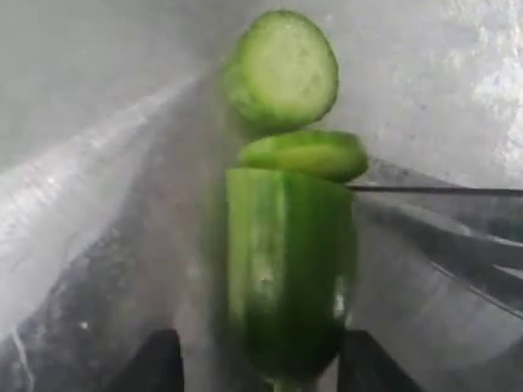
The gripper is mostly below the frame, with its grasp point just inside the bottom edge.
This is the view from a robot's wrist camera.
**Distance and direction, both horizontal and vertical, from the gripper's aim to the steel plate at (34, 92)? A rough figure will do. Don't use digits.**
Left by five centimetres, then up by five centimetres

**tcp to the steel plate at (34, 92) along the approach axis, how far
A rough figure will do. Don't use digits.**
Three centimetres

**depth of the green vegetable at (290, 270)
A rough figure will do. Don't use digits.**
Eleven centimetres

